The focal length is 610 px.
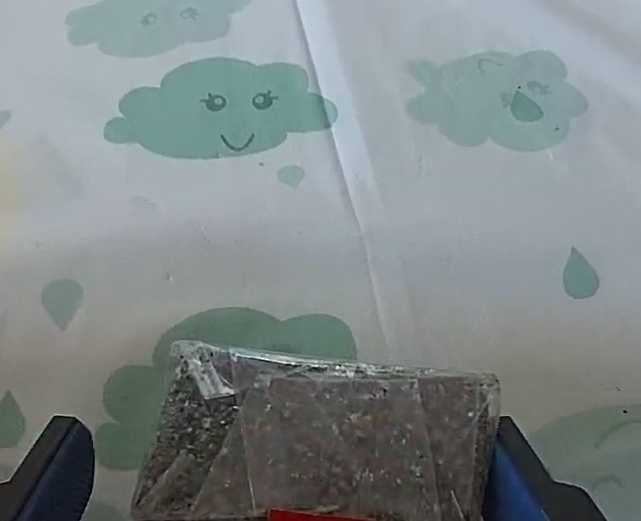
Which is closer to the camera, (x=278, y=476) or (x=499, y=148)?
(x=278, y=476)

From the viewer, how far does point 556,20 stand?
216 millimetres

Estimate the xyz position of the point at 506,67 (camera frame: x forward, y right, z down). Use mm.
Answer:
(198, 65, -66)

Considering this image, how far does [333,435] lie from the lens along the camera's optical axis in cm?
10.4

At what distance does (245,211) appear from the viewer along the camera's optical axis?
161 mm

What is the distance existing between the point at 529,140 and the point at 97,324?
13.7cm

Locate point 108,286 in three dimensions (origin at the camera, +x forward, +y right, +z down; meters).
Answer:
(0.148, -0.053, 0.007)

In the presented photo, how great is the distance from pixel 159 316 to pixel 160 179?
0.139 ft

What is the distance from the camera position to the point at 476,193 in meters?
0.168

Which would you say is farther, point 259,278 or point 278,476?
point 259,278

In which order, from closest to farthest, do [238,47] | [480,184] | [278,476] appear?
[278,476], [480,184], [238,47]

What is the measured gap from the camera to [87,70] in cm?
18.9

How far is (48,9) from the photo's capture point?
209 millimetres

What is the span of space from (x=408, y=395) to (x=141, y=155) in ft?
0.351

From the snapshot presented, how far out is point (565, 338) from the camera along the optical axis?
146 millimetres

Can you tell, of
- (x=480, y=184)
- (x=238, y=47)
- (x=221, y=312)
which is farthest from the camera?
(x=238, y=47)

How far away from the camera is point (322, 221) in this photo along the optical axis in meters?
0.161

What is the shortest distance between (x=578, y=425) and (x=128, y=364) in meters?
0.109

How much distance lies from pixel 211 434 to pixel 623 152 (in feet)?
0.514

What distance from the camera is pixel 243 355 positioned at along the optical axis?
0.113m

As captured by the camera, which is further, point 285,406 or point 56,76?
point 56,76

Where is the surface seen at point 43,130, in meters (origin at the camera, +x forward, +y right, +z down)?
(0.174, -0.086, -0.041)

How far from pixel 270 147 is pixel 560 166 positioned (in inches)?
3.46
